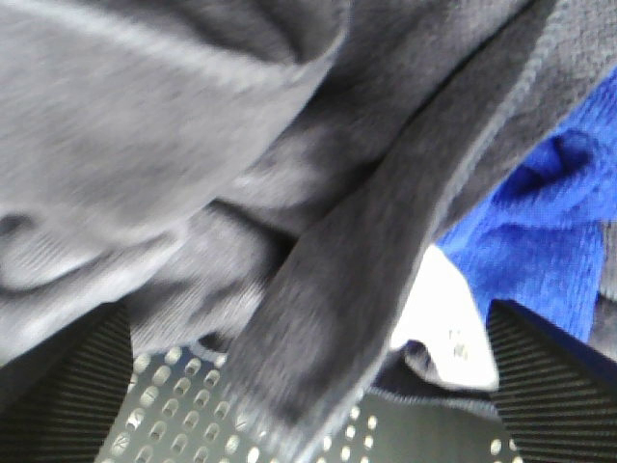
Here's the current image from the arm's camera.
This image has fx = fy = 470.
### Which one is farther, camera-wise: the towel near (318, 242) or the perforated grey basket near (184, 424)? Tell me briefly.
The perforated grey basket, I'd say.

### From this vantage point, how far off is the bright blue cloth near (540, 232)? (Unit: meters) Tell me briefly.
It's roughly 0.148 metres from the lens.

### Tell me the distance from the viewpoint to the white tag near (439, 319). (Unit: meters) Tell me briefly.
0.113 metres from the camera.

